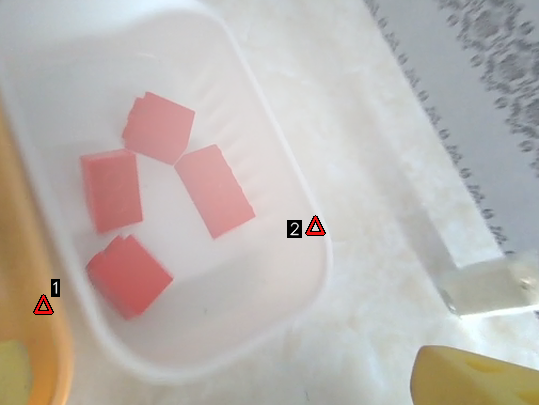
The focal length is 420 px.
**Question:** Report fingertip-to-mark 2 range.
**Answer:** 198 millimeters

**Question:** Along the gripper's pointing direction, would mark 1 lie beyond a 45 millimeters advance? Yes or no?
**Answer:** Yes

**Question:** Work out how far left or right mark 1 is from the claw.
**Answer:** Left by 82 millimeters

